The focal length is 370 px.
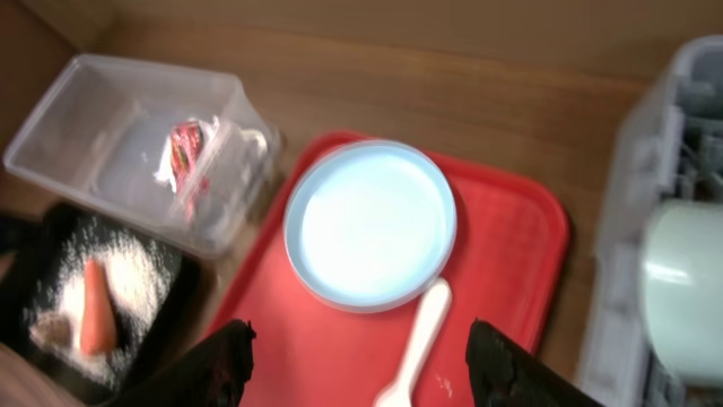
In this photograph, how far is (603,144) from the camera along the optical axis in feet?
1.211

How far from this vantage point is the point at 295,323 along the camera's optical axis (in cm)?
38.5

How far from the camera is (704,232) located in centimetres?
21.4

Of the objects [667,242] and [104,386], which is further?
[104,386]

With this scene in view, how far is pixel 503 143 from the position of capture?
0.400m

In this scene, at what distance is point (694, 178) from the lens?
32.2 centimetres

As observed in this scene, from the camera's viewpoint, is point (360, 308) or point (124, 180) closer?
point (360, 308)

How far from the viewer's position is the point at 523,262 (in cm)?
34.6

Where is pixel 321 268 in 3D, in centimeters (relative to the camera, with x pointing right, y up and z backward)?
(-3.9, -7.1, -39.7)

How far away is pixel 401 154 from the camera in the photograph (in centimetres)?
41.0

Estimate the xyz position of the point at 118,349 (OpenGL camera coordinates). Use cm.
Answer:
(-28.5, -17.5, -43.2)

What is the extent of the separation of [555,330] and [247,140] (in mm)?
375

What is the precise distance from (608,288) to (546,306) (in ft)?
0.185

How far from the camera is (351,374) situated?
35.1cm

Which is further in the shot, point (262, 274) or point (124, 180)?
point (124, 180)

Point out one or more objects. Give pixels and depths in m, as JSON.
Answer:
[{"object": "pale blue plate", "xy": [371, 222], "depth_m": 0.403}, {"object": "mint bowl", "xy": [684, 282], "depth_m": 0.208}, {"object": "white spoon", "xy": [418, 338], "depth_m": 0.340}]

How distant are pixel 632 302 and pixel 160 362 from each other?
45.4cm

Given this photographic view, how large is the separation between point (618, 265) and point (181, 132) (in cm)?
47.6
